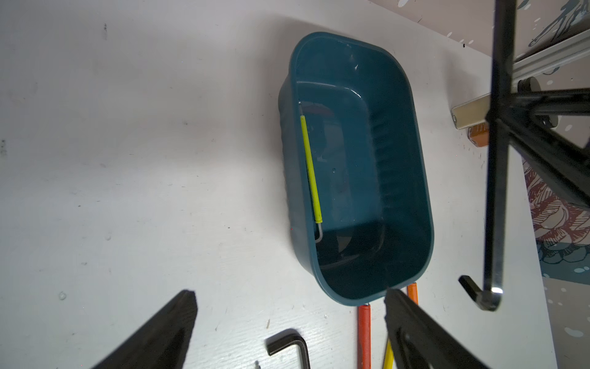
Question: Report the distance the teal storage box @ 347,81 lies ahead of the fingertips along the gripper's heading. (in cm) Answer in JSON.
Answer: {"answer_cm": 24.2}

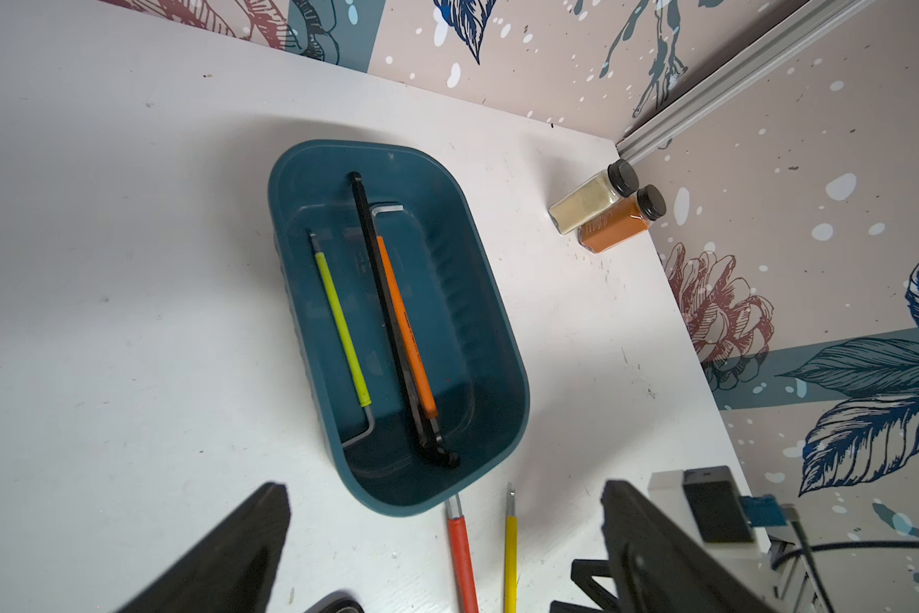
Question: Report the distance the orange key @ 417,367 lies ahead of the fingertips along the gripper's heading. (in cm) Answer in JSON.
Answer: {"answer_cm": 16.9}

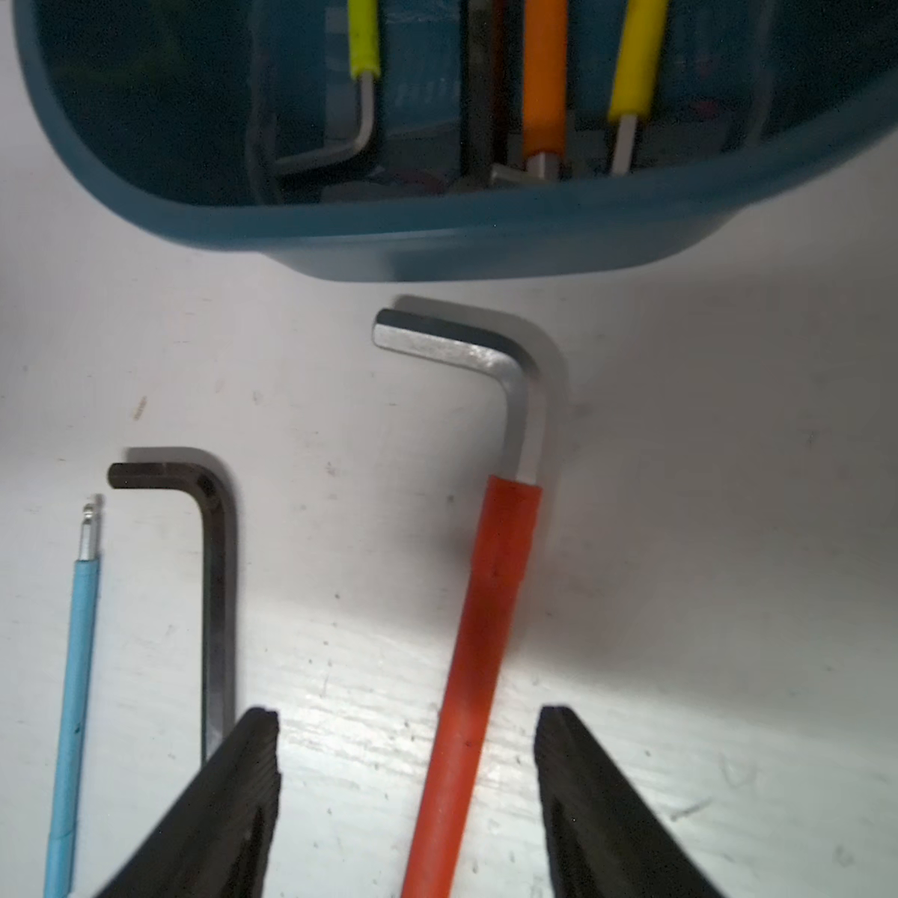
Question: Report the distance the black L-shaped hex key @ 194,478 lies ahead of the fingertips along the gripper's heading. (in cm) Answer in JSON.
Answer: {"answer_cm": 6.8}

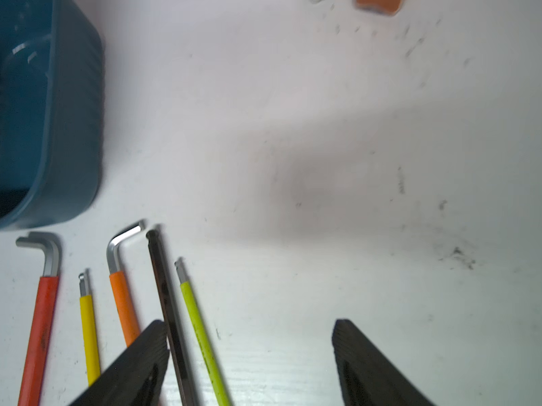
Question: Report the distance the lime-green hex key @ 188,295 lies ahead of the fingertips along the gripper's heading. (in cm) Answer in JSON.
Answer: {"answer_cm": 8.1}

